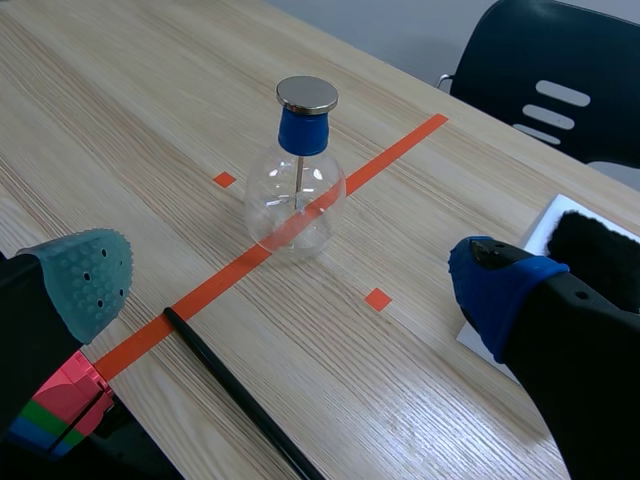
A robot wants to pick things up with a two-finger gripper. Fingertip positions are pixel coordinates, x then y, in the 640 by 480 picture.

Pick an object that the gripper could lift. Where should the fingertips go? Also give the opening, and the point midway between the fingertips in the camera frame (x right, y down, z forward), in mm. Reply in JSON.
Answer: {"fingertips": [[264, 122], [334, 146]], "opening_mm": 60, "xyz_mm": [-21, -81, 305]}

